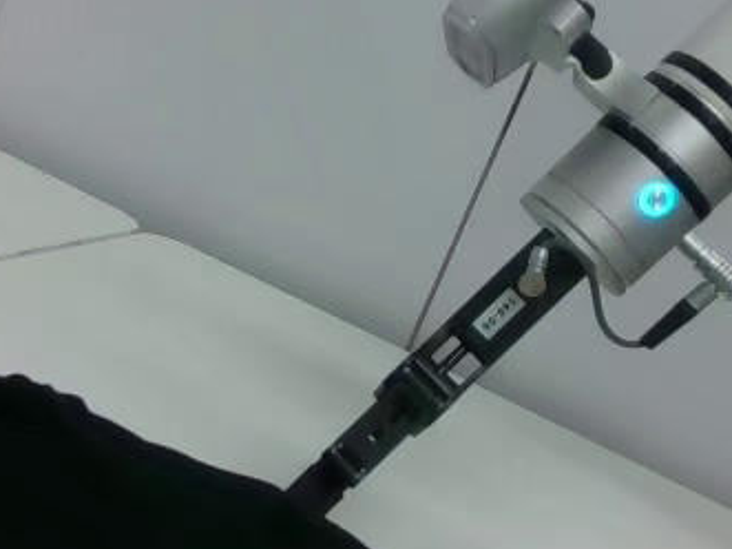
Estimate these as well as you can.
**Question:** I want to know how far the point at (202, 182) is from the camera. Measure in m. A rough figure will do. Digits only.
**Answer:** 0.92

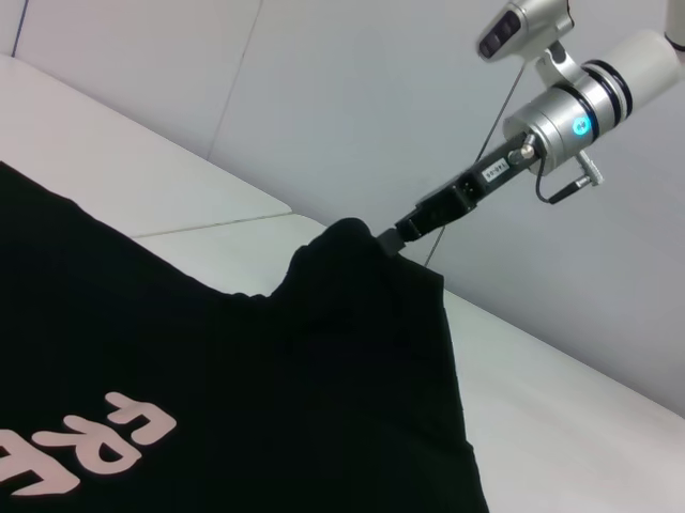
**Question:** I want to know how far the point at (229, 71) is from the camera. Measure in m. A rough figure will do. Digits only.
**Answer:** 0.93

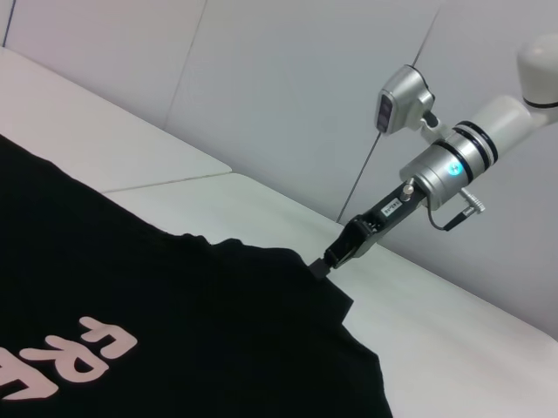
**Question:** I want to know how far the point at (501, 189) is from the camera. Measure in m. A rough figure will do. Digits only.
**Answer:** 0.79

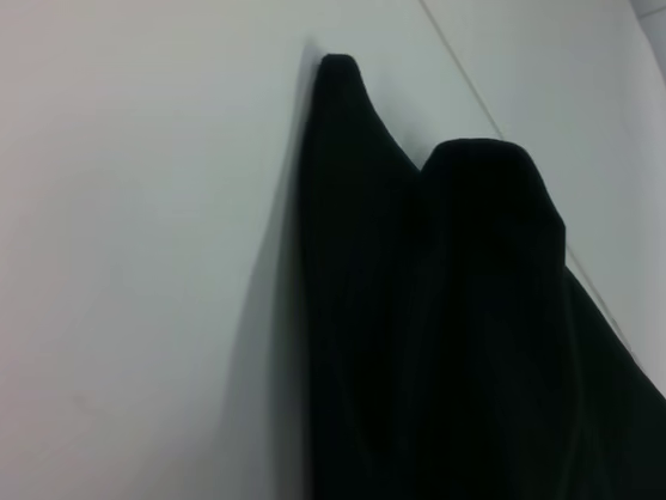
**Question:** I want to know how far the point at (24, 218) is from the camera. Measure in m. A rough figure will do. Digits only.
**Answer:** 0.15

